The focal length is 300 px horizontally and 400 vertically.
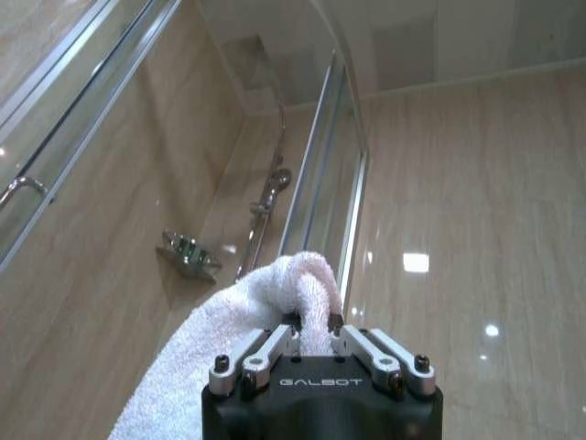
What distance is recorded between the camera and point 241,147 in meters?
1.787

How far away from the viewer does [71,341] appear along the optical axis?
104.7 centimetres

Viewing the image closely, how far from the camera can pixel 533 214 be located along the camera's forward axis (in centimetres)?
103.6

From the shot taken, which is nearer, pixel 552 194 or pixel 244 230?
pixel 552 194

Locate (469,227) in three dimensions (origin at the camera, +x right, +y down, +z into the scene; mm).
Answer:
(637, 10, 1096)

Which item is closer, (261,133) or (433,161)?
(433,161)

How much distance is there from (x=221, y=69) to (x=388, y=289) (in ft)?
4.252

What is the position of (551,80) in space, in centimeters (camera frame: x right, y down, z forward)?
(107.6, -45.5, 125.2)

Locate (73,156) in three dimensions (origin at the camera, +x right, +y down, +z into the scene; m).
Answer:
(-0.486, -0.110, 0.641)

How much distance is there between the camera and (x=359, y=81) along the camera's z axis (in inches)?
61.10

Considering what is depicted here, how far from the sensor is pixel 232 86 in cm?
178.8

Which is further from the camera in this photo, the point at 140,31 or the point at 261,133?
the point at 261,133

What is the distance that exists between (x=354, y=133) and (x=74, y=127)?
3.346 ft

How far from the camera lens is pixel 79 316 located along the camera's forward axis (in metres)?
1.066

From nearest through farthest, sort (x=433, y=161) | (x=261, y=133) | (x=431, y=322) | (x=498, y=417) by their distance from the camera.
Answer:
(x=498, y=417)
(x=431, y=322)
(x=433, y=161)
(x=261, y=133)

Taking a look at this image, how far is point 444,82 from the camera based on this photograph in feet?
4.726

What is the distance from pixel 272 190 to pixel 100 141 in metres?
0.741

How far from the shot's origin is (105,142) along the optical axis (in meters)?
1.134

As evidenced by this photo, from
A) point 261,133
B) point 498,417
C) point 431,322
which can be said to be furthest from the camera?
point 261,133

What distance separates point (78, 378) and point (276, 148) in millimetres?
1160

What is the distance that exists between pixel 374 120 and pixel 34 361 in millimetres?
1548

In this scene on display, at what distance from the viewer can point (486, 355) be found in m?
0.902

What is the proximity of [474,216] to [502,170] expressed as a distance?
0.197 m
